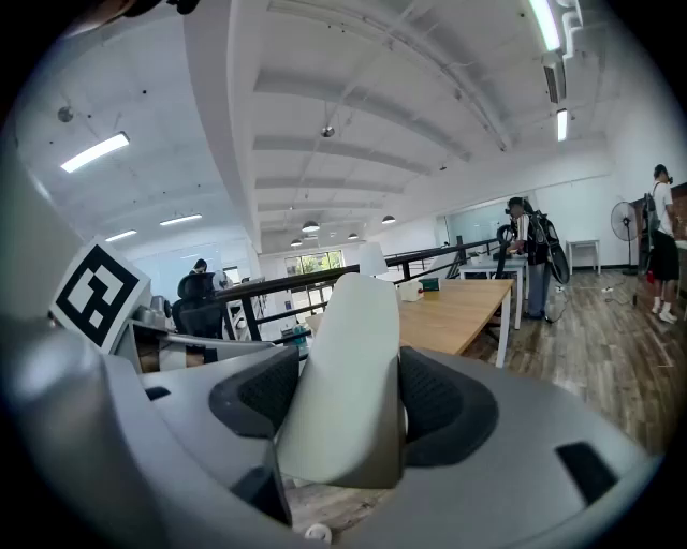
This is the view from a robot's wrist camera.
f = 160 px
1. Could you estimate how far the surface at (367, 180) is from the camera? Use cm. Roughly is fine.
From where the picture was taken, the surface at (367, 180) is about 496 centimeters away.
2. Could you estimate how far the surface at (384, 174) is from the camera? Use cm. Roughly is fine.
From where the picture was taken, the surface at (384, 174) is about 465 centimeters away.
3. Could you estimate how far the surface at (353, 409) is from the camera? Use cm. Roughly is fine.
From where the picture was taken, the surface at (353, 409) is about 6 centimeters away.
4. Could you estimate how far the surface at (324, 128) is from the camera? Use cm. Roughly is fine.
From where the picture was taken, the surface at (324, 128) is about 183 centimeters away.
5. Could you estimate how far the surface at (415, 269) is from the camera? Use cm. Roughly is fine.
From where the picture was taken, the surface at (415, 269) is about 474 centimeters away.
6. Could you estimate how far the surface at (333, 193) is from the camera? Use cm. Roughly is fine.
From where the picture was taken, the surface at (333, 193) is about 528 centimeters away.
